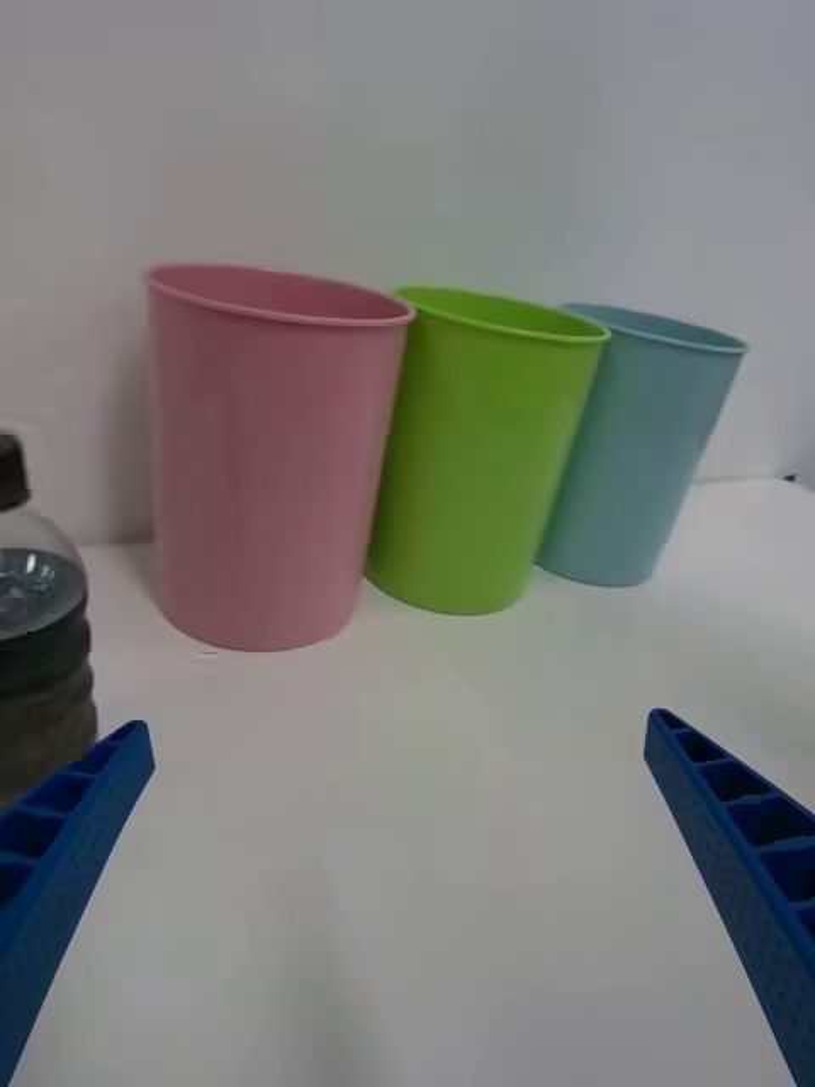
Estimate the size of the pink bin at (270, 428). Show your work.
Physical span ≈ 26.3 cm
Edge pixels: (228, 645), (283, 274)
Span in the image = √((283 - 228)² + (645 - 274)²) = 375 px
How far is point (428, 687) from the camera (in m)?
0.44
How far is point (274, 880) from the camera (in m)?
0.29
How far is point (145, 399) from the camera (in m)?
0.50
